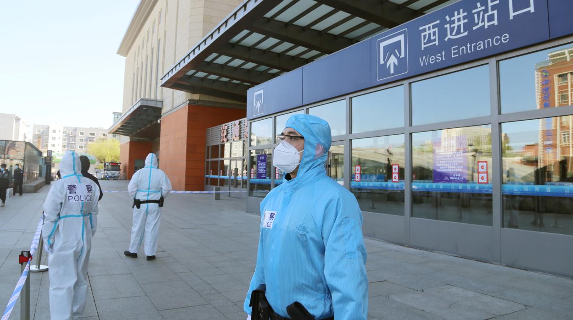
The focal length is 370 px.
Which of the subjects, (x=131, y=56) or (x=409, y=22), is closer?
(x=409, y=22)

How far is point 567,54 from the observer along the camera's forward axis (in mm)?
5414

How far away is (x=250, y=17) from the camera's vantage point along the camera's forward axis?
43.5 feet

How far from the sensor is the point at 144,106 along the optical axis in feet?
96.0

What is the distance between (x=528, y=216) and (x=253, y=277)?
17.8 feet

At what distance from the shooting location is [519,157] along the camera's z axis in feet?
19.3

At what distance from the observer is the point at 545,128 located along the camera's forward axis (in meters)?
5.61

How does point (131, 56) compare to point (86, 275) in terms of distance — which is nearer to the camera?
point (86, 275)

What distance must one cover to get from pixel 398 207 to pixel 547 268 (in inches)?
114

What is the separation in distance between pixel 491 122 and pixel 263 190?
818 cm

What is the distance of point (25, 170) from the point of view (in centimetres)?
2234

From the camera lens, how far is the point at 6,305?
12.9ft

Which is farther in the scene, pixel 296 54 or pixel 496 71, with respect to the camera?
pixel 296 54

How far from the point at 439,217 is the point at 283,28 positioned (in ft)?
32.4

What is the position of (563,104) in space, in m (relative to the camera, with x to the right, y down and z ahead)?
(4.05, -0.81, 5.38)

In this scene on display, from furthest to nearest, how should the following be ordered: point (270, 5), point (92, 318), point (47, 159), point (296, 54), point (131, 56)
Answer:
1. point (131, 56)
2. point (47, 159)
3. point (296, 54)
4. point (270, 5)
5. point (92, 318)

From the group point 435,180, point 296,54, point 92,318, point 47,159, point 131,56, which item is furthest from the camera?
point 131,56

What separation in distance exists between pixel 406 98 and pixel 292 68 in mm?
10972

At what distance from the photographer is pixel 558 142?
5.48 metres

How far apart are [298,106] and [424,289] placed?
7209 mm

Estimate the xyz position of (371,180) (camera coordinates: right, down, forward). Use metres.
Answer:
(1.98, 0.49, 8.54)

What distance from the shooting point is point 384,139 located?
8.25m

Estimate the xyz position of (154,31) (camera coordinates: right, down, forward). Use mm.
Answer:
(-12756, -12403, 35406)
